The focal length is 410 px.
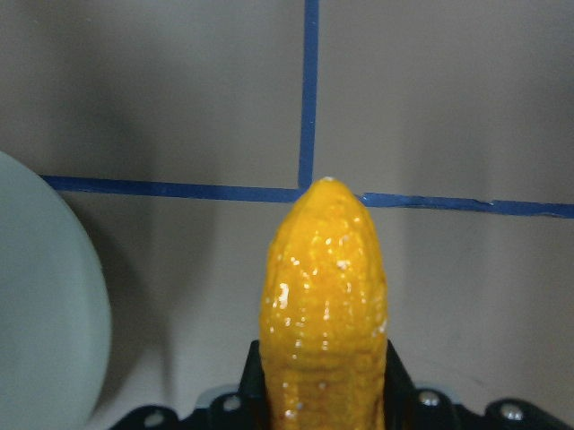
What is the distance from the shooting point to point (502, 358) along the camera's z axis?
0.29 meters

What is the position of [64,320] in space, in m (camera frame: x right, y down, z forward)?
(-0.137, 0.065, 0.248)

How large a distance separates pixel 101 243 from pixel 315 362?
23.0 cm

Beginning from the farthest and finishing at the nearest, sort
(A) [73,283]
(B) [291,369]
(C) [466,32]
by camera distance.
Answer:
(C) [466,32]
(A) [73,283]
(B) [291,369]

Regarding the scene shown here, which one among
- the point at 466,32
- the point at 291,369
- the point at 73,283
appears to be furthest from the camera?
the point at 466,32

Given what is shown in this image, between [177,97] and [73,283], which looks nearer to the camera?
[73,283]

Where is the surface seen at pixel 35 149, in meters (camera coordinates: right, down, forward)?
(-0.182, -0.045, 0.293)

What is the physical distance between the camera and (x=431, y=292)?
29.0 centimetres

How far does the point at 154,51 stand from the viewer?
0.29 metres

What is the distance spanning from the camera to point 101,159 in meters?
0.29

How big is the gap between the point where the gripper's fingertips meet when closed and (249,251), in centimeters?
14.3

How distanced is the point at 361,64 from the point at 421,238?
12.8cm

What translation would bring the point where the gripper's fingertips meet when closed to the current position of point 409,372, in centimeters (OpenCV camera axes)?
(7.2, 5.3, 13.3)

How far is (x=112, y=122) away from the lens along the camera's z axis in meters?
0.29

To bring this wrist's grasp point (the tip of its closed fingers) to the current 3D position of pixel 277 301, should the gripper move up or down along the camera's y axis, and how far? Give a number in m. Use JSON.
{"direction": "up", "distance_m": 0.034}

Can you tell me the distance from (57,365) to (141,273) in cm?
7.5

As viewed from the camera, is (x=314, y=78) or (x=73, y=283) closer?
(x=73, y=283)

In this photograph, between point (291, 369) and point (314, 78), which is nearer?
point (291, 369)

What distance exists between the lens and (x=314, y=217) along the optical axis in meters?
0.12

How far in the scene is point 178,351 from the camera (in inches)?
11.69

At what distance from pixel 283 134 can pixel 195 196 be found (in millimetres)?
76

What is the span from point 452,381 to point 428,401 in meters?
0.21

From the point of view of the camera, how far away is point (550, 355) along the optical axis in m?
0.29

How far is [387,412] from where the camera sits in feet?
0.43

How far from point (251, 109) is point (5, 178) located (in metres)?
0.16

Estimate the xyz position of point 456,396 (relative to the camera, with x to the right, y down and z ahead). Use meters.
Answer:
(0.115, 0.130, 0.292)

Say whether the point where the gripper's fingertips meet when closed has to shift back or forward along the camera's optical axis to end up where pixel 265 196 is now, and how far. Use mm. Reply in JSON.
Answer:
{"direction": "forward", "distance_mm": 131}
